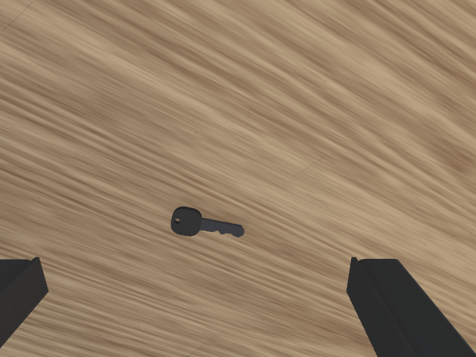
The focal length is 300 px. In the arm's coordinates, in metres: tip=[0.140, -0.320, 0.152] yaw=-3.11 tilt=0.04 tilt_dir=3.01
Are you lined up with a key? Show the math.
Key: pixel (198, 223)
Where the gripper would land: (211, 170)
Offset right in the image ≈ -0.010 m
Offset up in the image ≈ -0.037 m
Image right, in the arm's axes = (cos(yaw), sin(yaw)) = (cos(-3.11), sin(-3.11)) = (-1.000, -0.032)
Image up, in the arm's axes = (-sin(yaw), cos(yaw)) = (0.032, -1.000)
Move = offset right · image right + offset up · image up = -0.010 · (-1.000, -0.032) + (-0.037) · (0.032, -1.000) = (0.009, 0.037) m
Goal = tip + move = (0.140, -0.320) + (0.009, 0.037) = (0.149, -0.283) m
Distance to move = √(0.009² + 0.037²) = 0.038 m
Lined up (within 0.02 m)? 0.038 ≥ 0.02, so no
